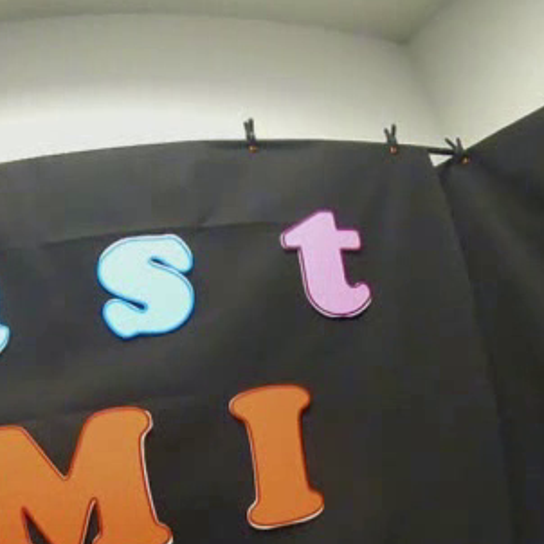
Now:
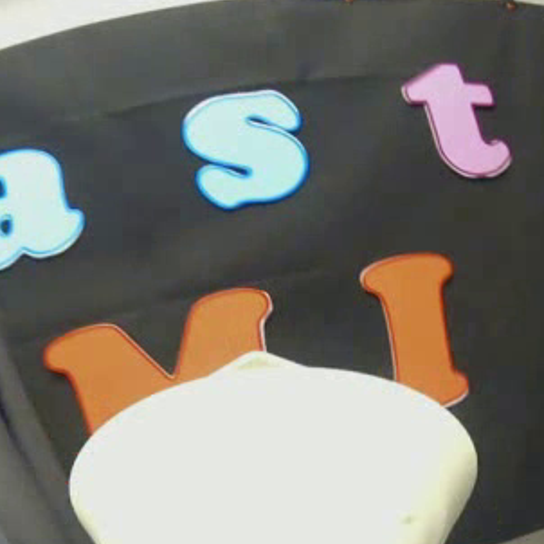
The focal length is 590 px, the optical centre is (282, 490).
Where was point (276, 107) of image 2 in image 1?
[174, 250]
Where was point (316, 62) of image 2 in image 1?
[214, 208]
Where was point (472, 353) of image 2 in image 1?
[326, 474]
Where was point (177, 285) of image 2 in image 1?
[77, 400]
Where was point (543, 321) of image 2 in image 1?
[391, 440]
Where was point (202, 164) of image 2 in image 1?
[109, 298]
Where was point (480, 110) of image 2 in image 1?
[347, 254]
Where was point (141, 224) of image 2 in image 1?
[54, 345]
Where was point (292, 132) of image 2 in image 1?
[185, 273]
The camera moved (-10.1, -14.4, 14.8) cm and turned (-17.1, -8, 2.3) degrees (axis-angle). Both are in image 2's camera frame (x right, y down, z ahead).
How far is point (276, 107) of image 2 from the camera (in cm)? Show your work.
Same point in image 1: (174, 250)
Lens distortion: too large to triangulate
Estimated depth ~ 84.4 cm
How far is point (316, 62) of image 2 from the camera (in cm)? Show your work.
Same point in image 1: (214, 208)
Lens distortion: too large to triangulate
Estimated depth ~ 81.6 cm
